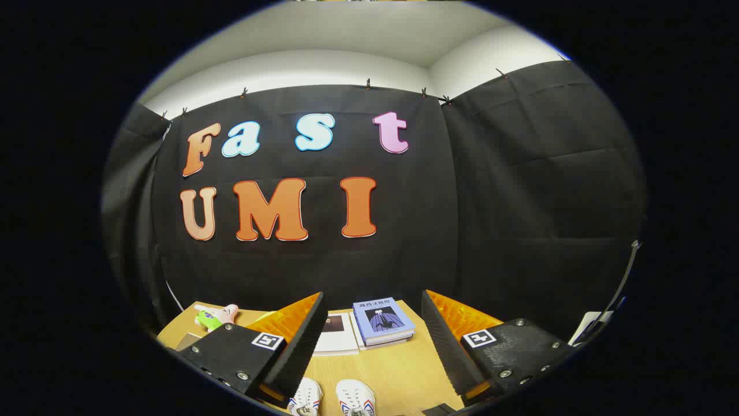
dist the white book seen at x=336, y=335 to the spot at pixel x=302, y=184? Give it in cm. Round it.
69
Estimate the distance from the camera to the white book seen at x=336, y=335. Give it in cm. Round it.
49
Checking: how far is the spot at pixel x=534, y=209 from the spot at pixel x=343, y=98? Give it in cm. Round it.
109
